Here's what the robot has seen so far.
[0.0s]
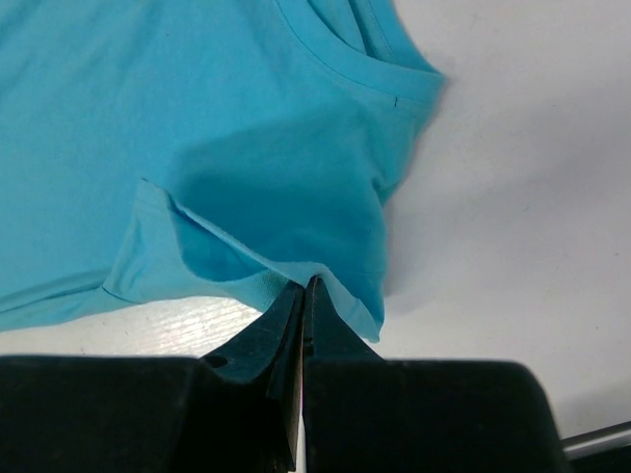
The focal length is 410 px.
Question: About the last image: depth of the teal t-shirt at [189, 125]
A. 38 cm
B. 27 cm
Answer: B

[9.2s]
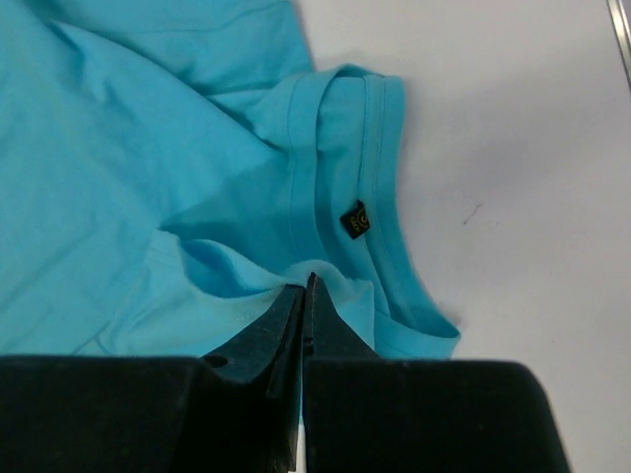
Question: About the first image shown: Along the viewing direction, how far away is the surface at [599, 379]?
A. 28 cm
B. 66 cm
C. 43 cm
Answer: A

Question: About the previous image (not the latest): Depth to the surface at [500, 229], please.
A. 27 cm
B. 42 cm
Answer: A

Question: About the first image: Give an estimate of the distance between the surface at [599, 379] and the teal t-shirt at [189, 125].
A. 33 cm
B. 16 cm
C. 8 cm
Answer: A

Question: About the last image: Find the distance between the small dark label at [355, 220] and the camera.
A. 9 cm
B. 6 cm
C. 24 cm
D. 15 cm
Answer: C

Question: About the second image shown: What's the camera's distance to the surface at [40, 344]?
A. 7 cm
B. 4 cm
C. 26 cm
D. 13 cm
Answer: C

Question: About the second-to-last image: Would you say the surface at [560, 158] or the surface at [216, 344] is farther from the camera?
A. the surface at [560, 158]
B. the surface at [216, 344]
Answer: B

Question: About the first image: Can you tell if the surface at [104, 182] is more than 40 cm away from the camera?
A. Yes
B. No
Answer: B

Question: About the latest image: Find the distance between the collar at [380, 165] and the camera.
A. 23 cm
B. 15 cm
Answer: A

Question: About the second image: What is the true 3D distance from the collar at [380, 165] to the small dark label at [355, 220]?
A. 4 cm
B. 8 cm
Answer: A

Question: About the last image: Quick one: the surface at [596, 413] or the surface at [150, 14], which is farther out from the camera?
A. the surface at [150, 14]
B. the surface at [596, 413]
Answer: B

